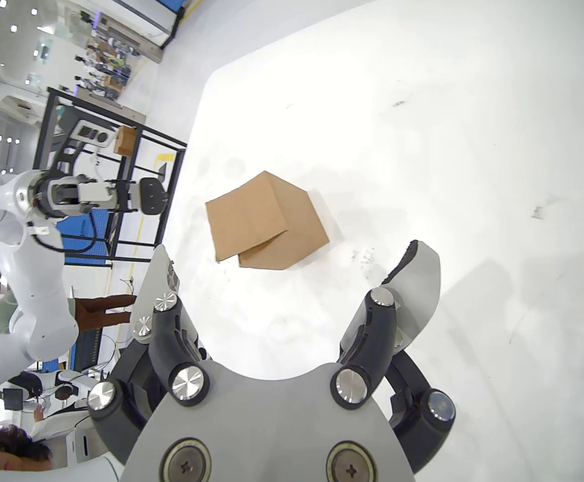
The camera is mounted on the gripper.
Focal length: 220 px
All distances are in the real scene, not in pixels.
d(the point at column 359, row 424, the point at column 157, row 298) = 8cm
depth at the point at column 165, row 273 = 10cm
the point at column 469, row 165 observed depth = 18cm
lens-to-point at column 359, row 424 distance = 5cm
